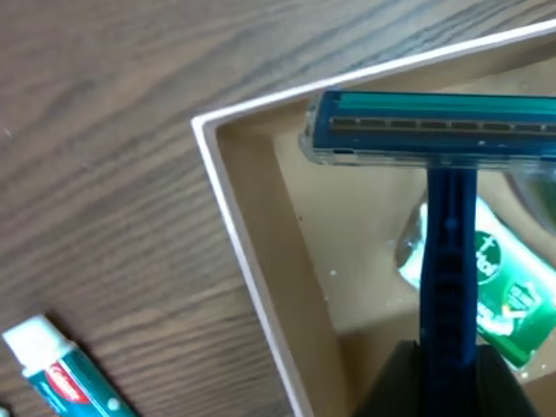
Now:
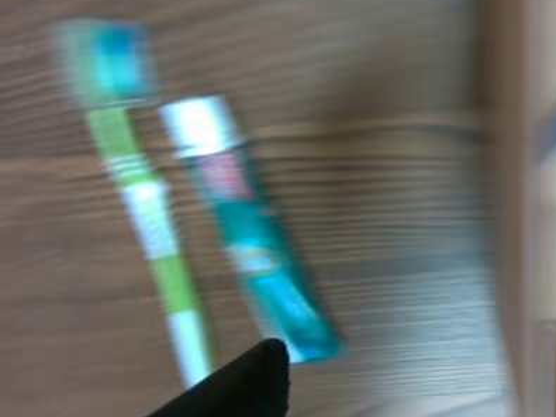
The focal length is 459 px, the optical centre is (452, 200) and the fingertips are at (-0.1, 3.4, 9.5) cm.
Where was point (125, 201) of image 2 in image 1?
out of view
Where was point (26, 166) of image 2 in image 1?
out of view
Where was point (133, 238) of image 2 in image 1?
out of view
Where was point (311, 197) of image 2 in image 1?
[160, 377]
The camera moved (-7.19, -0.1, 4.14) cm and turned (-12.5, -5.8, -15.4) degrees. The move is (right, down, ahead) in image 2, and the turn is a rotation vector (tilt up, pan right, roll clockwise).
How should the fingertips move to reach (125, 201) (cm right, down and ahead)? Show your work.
Match in image 1: out of view, so can't triangulate
Estimated depth ≈ 22.3 cm
Right of the camera ≈ -16.1 cm
Down from the camera ≈ 0.1 cm
Offset = (right, down, depth) - fingertips = (-16.1, 0.1, 22.3) - (-0.1, 3.4, 9.5) = (-16.0, -3.3, 12.8) cm
Between the fingers? no
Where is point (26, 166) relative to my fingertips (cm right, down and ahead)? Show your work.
Match in image 1: out of view, so can't triangulate
Estimated depth ≈ 21.6 cm
Right of the camera ≈ -20.4 cm
Down from the camera ≈ -1.6 cm
Offset = (right, down, depth) - fingertips = (-20.4, -1.6, 21.6) - (-0.1, 3.4, 9.5) = (-20.3, -5.0, 12.1) cm
Between the fingers? no
